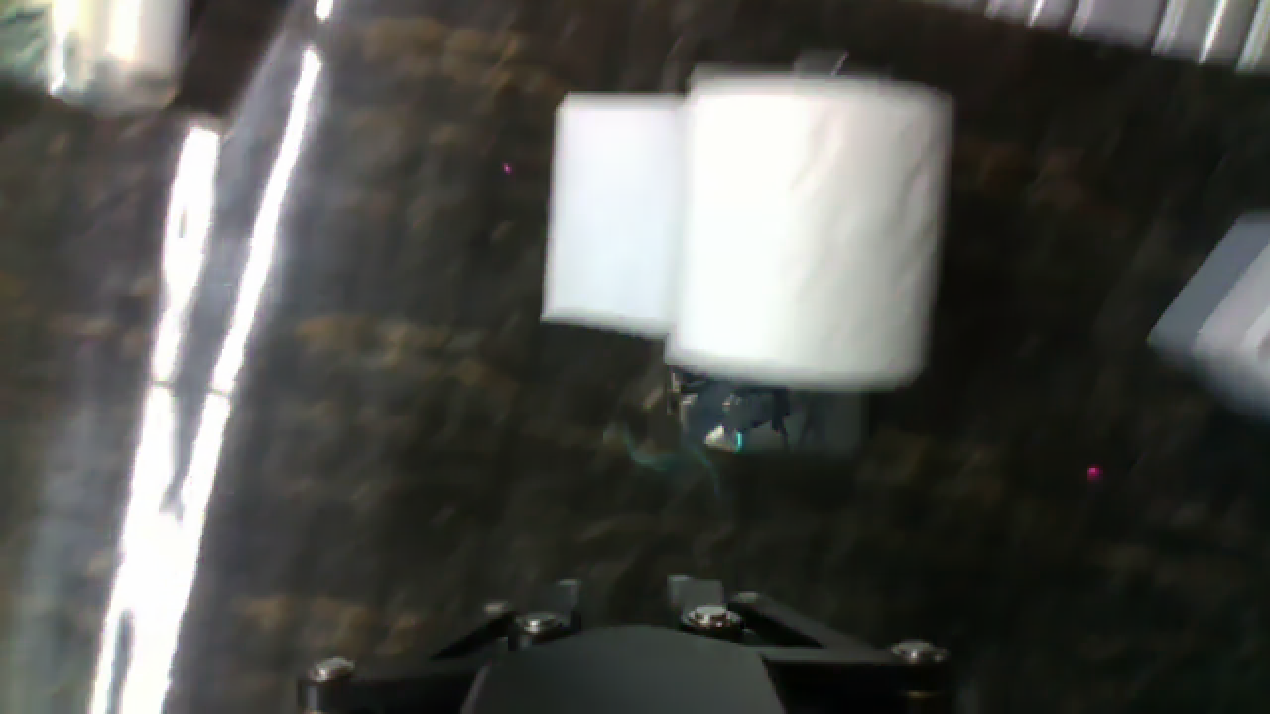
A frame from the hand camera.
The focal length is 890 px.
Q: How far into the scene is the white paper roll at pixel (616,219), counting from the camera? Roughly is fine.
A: 42 cm
